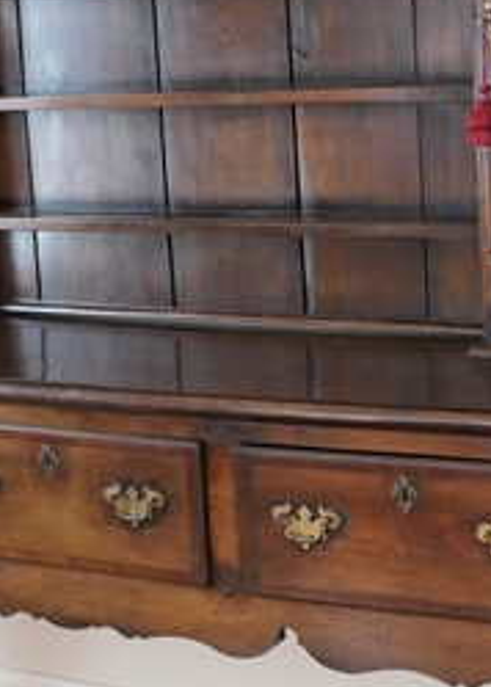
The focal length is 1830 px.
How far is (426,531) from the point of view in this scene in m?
2.39

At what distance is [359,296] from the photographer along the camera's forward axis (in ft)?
9.52

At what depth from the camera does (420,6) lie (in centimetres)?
278

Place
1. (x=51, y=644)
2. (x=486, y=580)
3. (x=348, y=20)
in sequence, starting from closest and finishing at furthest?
(x=486, y=580), (x=348, y=20), (x=51, y=644)

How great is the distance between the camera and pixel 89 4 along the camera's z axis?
3069mm

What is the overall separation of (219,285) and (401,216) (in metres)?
0.36

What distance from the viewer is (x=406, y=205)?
285cm

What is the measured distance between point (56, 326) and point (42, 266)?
164 millimetres

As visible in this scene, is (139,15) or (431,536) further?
(139,15)

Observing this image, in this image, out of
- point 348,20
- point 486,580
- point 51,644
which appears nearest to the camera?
point 486,580

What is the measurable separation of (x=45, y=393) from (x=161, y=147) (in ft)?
1.93

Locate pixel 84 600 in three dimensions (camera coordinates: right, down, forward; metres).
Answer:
(-0.24, 0.38, 2.71)

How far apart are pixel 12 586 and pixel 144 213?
0.68 m

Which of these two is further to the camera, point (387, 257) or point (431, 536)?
point (387, 257)

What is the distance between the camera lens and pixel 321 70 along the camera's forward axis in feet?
9.46

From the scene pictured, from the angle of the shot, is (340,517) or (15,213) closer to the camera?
(340,517)

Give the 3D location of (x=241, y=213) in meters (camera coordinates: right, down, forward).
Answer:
(-0.01, -0.21, 2.99)

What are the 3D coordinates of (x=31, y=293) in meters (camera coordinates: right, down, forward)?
(-0.38, -0.09, 3.24)

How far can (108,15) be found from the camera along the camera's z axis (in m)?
3.06

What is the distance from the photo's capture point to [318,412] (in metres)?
2.43

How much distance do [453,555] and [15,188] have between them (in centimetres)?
121

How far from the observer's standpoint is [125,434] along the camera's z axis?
2.60 m

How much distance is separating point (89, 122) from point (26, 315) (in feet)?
1.18
